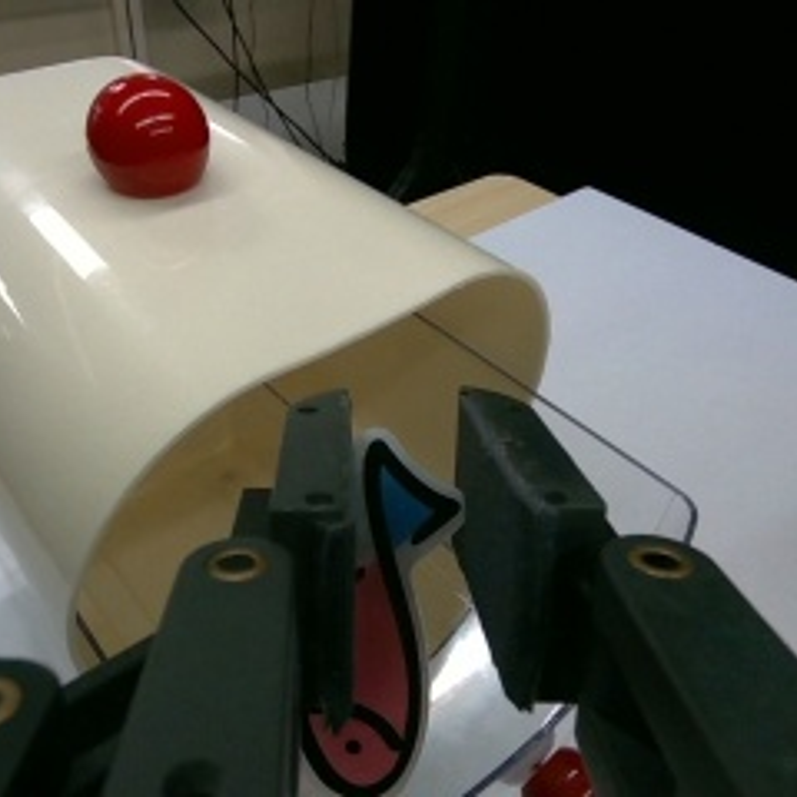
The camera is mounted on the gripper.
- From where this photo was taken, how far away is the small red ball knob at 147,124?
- 14.7 cm
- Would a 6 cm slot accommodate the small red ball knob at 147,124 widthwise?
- yes
